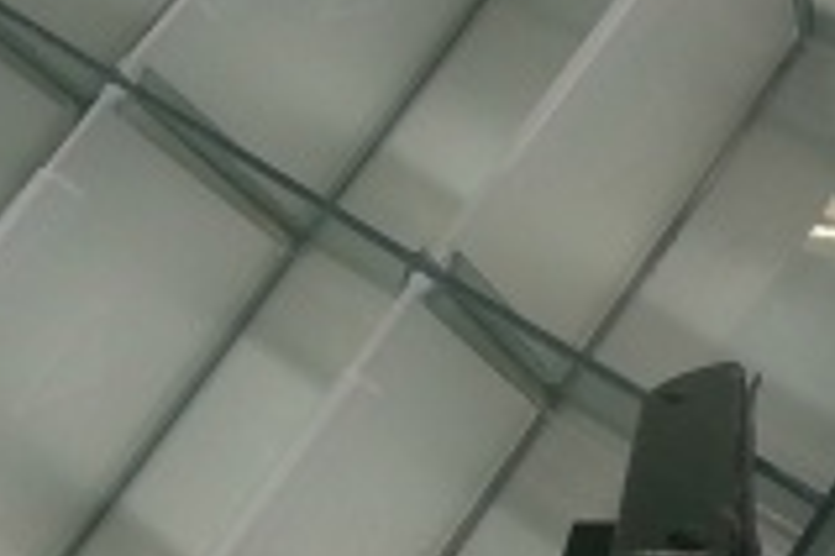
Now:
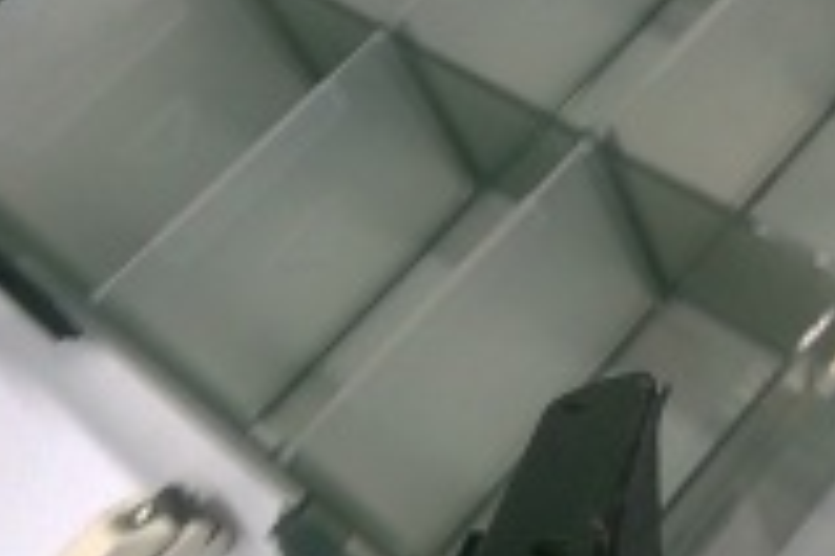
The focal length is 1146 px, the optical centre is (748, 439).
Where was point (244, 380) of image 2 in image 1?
[13, 537]
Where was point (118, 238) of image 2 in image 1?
out of view
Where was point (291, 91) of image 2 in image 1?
[30, 105]
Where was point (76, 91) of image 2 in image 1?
out of view
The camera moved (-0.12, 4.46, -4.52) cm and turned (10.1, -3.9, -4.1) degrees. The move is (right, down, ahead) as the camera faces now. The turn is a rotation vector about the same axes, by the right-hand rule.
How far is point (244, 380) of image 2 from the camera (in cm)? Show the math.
Match in image 1: (13, 537)
Lens distortion: small
Corrected for the turn = (13, 537) rotated by (-10.1, 3.9, 4.1) degrees = (89, 687)
Shift in y = 687 - 380 = 307 px
Pixels from centre = 687 - 439 = 248 px
Depth = (focal length * move down - pixels from centre * move ahead) / shift = (1146 * 4.46 - 248 * (-4.52)) / 307 = (5111.16 - (-1120.96)) / 307 = 6232.12 / 307 = 20.3 cm
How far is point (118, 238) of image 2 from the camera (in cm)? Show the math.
Match in image 1: out of view, so can't triangulate
Depth ~ 21.9 cm
